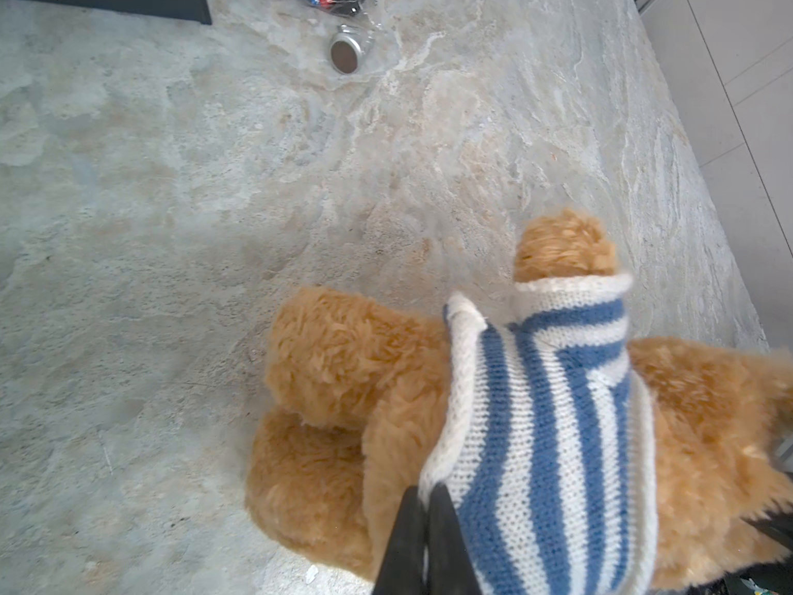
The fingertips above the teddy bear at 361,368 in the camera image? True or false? False.
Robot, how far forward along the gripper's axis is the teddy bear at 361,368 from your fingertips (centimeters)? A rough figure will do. 5 centimeters.
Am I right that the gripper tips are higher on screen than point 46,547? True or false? True.
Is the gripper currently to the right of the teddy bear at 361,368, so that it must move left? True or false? True.
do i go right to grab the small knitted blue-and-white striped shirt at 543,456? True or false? True.
